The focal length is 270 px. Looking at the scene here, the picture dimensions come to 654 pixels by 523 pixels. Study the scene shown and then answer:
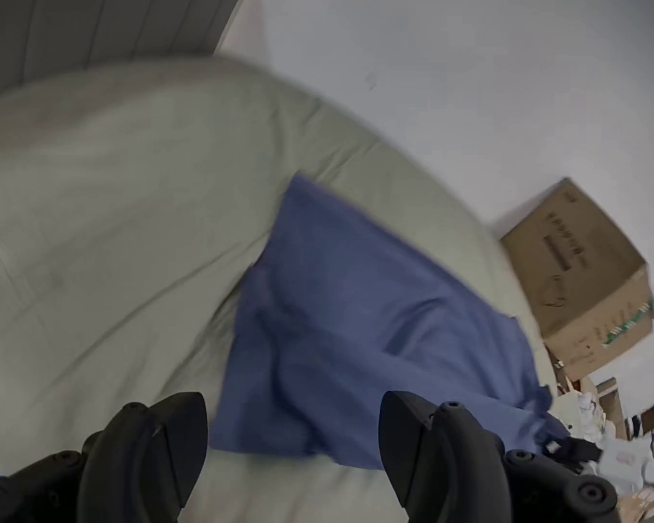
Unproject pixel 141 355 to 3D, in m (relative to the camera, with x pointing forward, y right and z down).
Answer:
(0.124, -0.103, 0.052)

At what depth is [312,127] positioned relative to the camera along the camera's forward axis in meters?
0.478

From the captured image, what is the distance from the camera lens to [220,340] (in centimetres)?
15.8

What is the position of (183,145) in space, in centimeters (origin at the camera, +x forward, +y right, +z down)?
(25.7, -15.2, -13.0)

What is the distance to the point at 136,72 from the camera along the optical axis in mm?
317

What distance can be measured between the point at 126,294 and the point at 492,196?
1322mm

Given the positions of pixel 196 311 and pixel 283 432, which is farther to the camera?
pixel 196 311

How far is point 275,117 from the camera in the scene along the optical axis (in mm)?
426

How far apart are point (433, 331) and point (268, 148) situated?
12.14 inches

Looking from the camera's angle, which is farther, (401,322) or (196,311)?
(401,322)

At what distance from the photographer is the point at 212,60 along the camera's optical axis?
51.0 cm

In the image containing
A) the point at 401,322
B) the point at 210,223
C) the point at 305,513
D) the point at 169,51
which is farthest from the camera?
the point at 169,51

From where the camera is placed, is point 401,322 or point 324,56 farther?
point 324,56

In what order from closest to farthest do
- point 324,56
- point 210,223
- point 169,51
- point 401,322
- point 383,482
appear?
point 383,482
point 210,223
point 401,322
point 169,51
point 324,56

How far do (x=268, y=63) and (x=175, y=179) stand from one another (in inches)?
30.54

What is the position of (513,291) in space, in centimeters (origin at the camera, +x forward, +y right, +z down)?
(62.2, 49.2, 6.8)

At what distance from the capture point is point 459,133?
945mm

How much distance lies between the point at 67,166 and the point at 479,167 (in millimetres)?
1259

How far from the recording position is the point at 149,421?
0.062 meters

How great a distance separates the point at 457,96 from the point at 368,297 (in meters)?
0.995

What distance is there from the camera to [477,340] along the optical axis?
34.1cm

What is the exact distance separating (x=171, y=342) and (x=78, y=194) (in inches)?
5.86

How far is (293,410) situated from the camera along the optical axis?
151 mm
